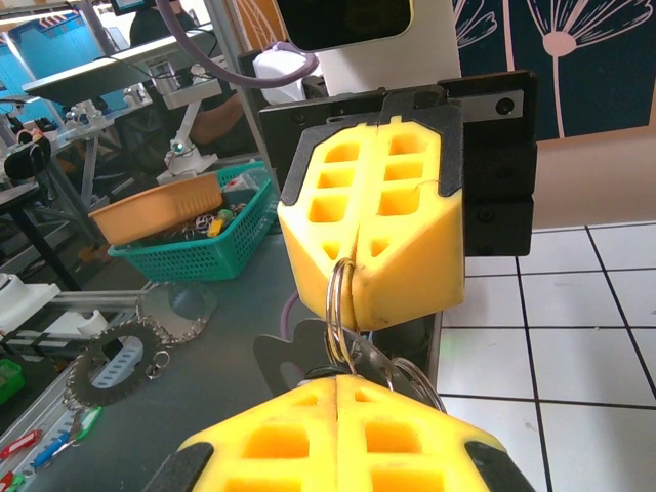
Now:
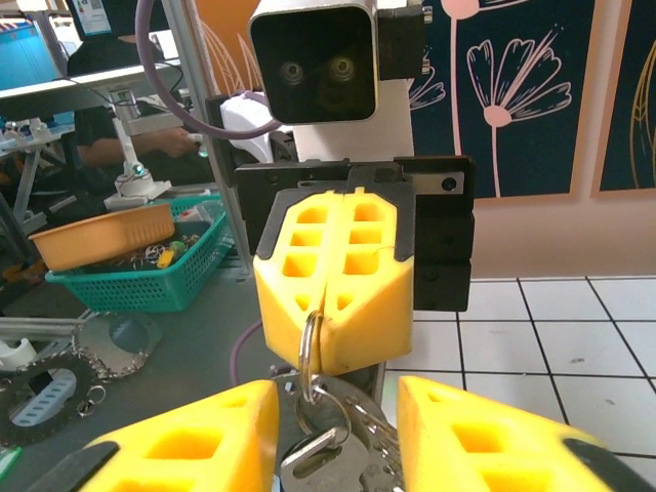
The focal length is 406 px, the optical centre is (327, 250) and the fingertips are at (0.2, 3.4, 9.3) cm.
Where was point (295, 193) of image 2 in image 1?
[323, 130]
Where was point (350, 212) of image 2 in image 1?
[384, 145]
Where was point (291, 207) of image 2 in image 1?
[318, 146]
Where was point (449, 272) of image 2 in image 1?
[507, 211]
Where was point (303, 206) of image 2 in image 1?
[332, 143]
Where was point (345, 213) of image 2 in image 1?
[380, 147]
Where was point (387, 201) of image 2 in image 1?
[429, 129]
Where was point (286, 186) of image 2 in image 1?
[313, 124]
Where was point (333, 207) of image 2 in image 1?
[366, 141]
